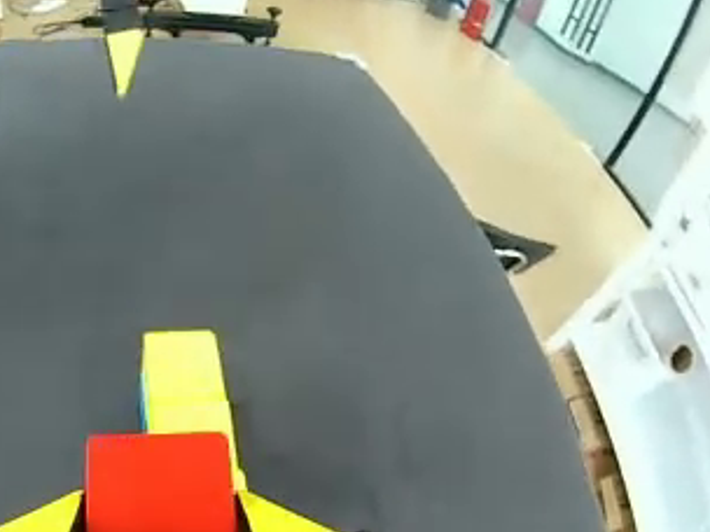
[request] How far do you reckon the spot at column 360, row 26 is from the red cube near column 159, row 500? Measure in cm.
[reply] They're about 354.8 cm apart.
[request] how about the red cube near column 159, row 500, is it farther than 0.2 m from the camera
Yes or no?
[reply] No.
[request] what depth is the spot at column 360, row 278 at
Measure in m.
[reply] Close to 0.387 m.
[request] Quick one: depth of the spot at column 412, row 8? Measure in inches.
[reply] Approximately 162.2 in.
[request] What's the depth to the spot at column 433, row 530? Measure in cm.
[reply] I'd estimate 27.7 cm.
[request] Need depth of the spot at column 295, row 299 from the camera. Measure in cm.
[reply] It's 34.8 cm away.
